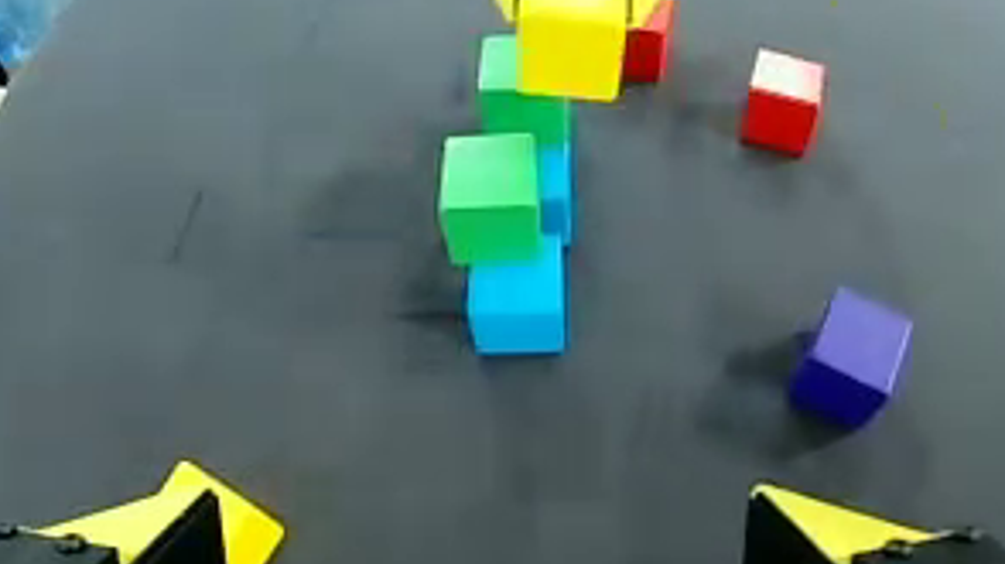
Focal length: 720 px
Comparing the red cube at (784, 83) and the yellow cube at (572, 11), the more distant object is the red cube.
The span of the green cube at (490, 169) from edge to edge is 3.0 cm.
The range from the camera to the green cube at (490, 169) is 22.3 cm.
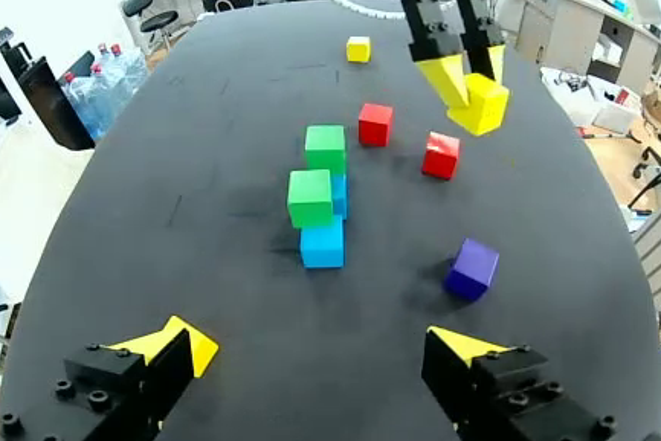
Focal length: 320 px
Comparing the red cube at (374, 116) and the blue cube at (319, 244), the more distant object is the red cube.
The range from the camera to the purple cube at (469, 276) is 19.9 cm.
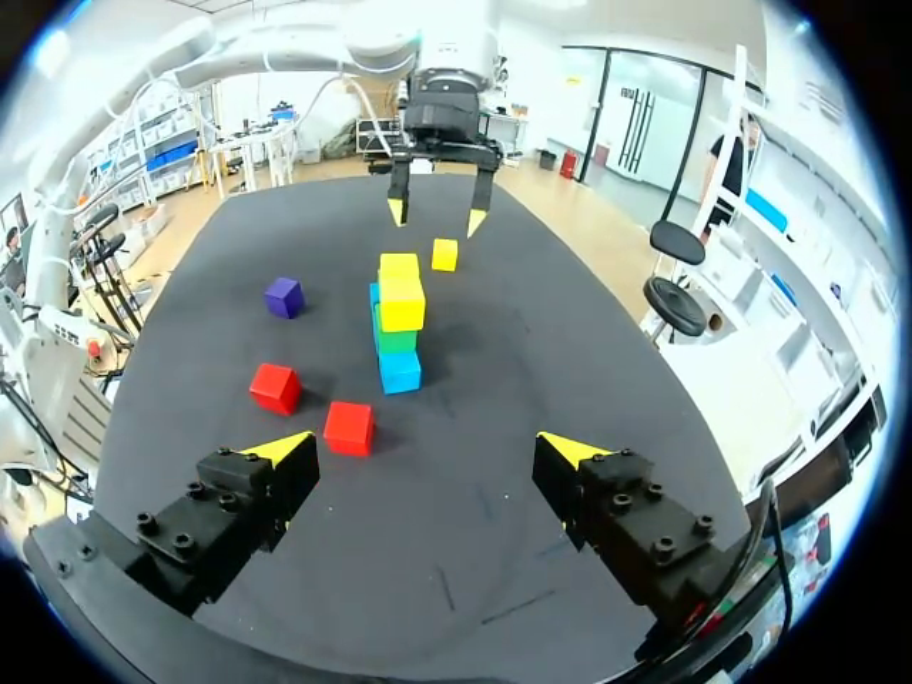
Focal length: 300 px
Comparing the red cube at (346, 433) and the purple cube at (282, 295), the more distant object is the purple cube.
The range from the camera to the yellow cube at (403, 302) is 20.5 cm.
